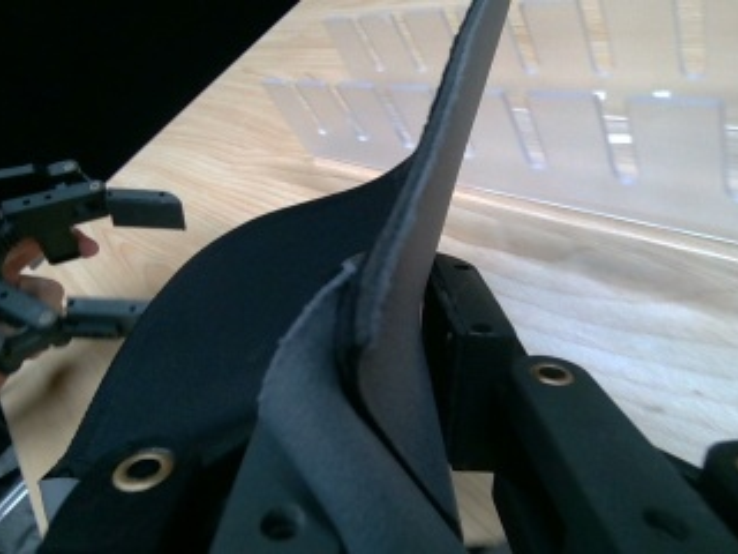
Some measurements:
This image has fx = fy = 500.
From the camera, how far is the point near (623, 139)? A rough figure will do.

Somewhere near 19 cm.

Does the spot at (234, 220) lie farther from the camera than the spot at (107, 65)? (Y/N)

N.

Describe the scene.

A black gripper holds a dark, folded piece of flexible material above a light wooden surface. Another black gripper is at the left, with a person's fingers visible by it. A clear plastic piece with rows of slots stands in the background.

Along the viewing direction, how far away is the spot at (732, 47)? A rough figure will do.

About 21 cm from the camera.

Is the spot at (720, 358) nearer the camera than the spot at (506, 423) is? (Y/N)

N.

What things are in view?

A dark flexible piece of material, black gripper parts, another gripper with someone's fingers by it, a clear slotted plastic piece and a light wooden surface are in view.

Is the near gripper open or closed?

It looks closed on the dark, flexible material.

